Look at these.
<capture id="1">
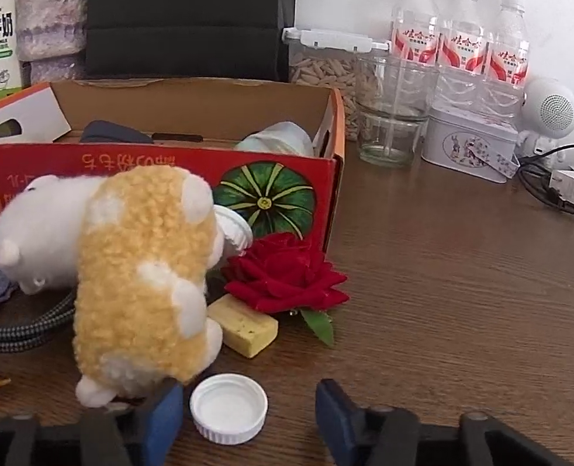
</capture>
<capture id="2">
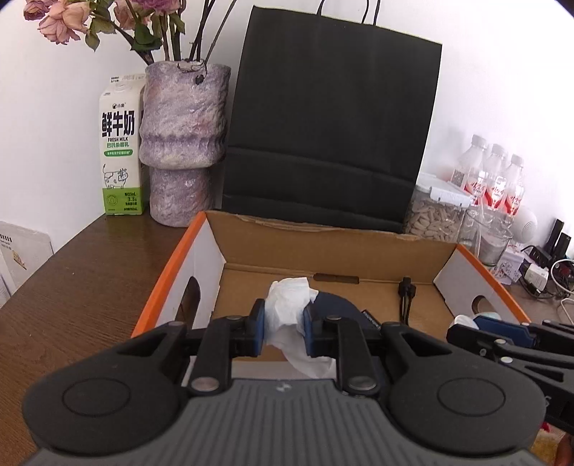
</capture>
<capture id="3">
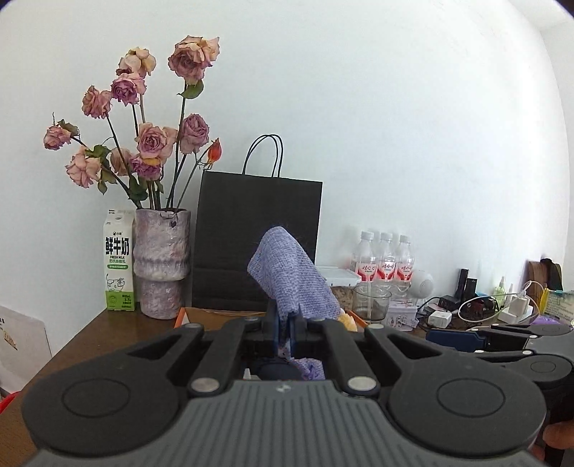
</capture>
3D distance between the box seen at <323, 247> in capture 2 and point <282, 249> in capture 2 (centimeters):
5
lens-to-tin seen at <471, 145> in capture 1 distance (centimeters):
45
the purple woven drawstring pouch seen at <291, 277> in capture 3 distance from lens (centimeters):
14
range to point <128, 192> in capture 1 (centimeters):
17
